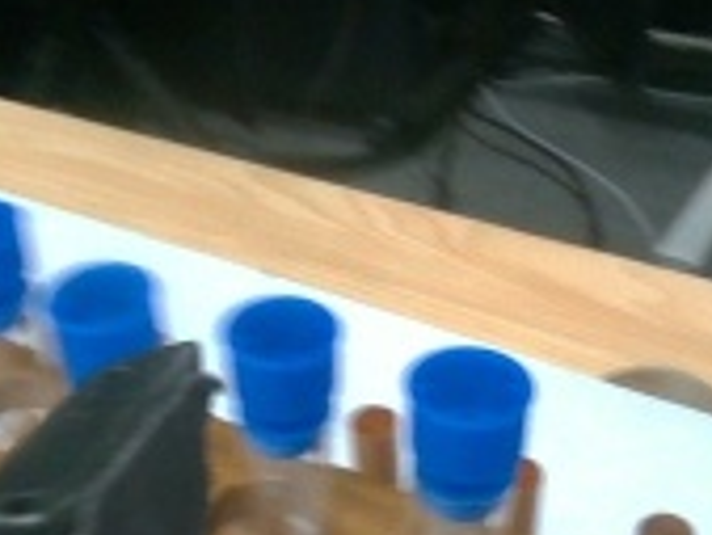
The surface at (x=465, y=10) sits 1.80 meters from the camera.
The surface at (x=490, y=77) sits 1.96 meters from the camera.
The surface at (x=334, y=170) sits 1.68 meters from the camera.
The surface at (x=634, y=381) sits 0.32 meters from the camera.
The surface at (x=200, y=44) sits 1.56 meters from the camera.
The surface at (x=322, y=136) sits 1.72 meters from the camera.
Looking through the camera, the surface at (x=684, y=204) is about 1.54 meters away.
